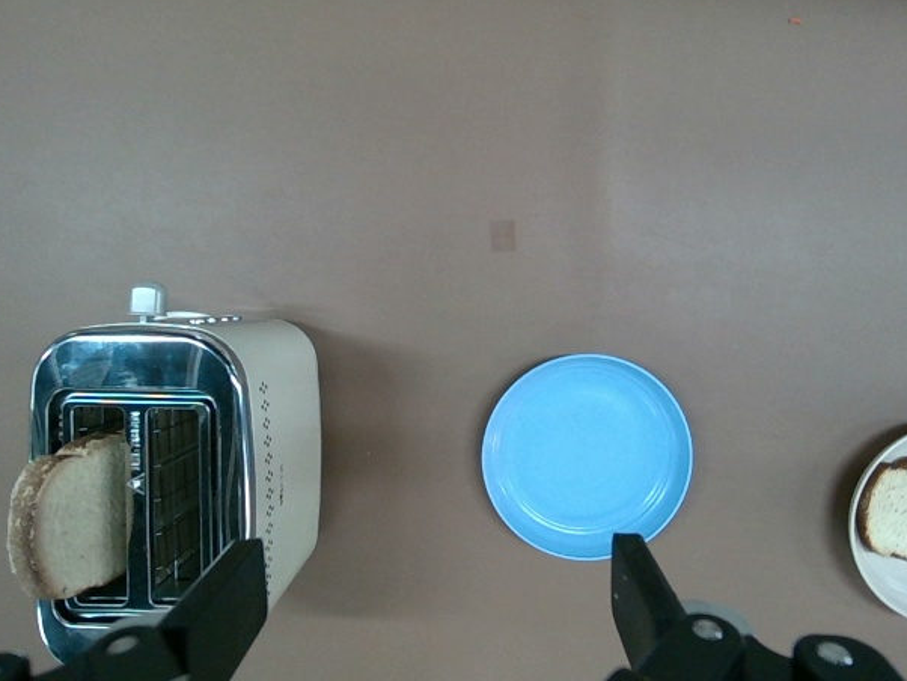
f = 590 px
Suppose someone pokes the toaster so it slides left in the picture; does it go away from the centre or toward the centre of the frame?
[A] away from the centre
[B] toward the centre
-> [A]
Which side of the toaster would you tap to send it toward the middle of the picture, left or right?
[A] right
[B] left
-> [B]
